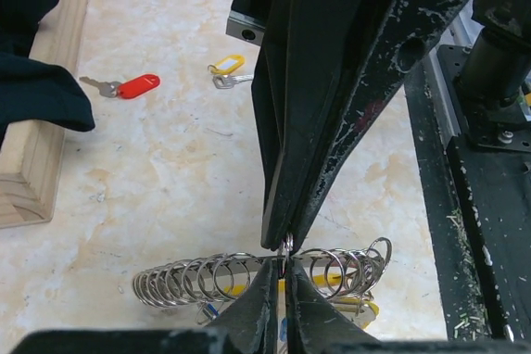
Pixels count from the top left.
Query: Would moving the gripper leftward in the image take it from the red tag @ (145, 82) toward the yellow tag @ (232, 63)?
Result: no
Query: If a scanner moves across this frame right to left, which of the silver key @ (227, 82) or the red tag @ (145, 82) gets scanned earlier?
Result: the silver key
